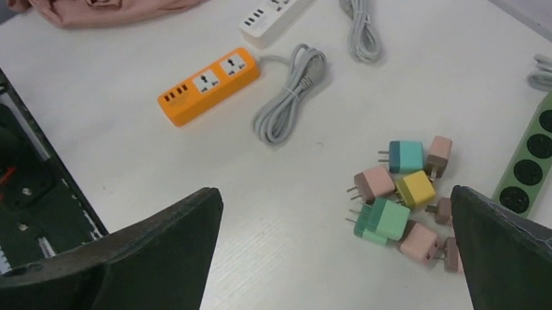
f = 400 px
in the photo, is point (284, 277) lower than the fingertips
yes
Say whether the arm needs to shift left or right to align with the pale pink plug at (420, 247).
right
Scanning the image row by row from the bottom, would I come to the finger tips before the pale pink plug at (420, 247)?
no
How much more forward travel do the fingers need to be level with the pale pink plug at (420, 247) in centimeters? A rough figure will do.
14 centimeters
